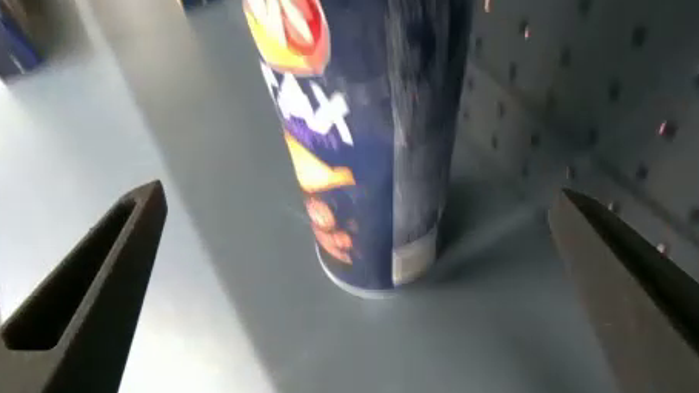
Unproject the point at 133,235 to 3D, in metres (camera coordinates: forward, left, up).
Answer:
(0.098, 0.043, -0.008)

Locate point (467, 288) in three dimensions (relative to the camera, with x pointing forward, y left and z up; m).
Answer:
(0.251, -0.058, -0.046)

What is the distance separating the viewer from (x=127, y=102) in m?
0.347

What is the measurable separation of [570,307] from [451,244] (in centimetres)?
6.3

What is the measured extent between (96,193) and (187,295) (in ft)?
0.324

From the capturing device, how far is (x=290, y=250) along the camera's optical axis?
0.272m

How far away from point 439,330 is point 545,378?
0.050 meters

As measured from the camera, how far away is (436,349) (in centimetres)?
23.6

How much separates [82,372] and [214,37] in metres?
0.341

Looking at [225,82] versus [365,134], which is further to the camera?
[225,82]

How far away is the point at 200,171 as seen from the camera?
30.7cm

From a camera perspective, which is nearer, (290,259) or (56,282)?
(56,282)

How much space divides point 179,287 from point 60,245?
82 millimetres

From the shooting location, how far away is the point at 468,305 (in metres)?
0.247

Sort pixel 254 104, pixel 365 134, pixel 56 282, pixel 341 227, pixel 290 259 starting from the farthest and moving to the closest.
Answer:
pixel 254 104
pixel 290 259
pixel 341 227
pixel 365 134
pixel 56 282

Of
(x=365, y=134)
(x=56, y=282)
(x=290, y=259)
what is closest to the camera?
(x=56, y=282)

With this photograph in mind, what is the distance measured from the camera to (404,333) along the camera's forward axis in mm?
242

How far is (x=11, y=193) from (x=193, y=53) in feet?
0.512

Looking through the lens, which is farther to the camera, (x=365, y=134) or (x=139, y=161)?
(x=139, y=161)

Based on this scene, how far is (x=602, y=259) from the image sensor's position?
0.330 feet

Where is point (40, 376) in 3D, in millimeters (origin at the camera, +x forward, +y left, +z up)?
(68, 43, -25)

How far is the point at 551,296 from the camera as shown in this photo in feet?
0.803

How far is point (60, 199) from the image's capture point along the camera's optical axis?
0.997 ft
